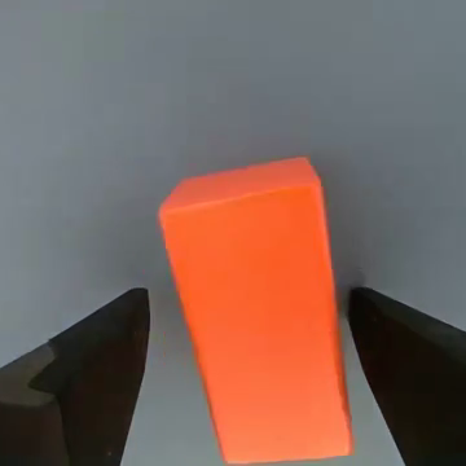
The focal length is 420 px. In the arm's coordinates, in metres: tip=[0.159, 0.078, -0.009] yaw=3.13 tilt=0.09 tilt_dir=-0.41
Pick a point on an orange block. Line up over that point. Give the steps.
Orange block: at (260, 304)
Spot straight below the gripper: (249, 310)
Gap right in the picture ≈ 0.002 m
Gap up in the picture ≈ 0.012 m
Picture right, in the arm's axes = (cos(yaw), sin(yaw)) = (cos(3.13), sin(3.13)) = (-1.000, 0.012)
Picture up, in the arm's axes = (-sin(yaw), cos(yaw)) = (-0.012, -1.000)
Move = gap right × picture right + gap up × picture up = 0.002 × (-1.000, 0.012) + 0.012 × (-0.012, -1.000) = (-0.002, -0.012) m
Target = tip + move = (0.159, 0.078) + (-0.002, -0.012) = (0.157, 0.066) m
Length of the move = √((-0.002)² + (-0.012)²) = 0.012 m
Lined up to begin with (within 0.02 m)? 0.012 < 0.02, so yes
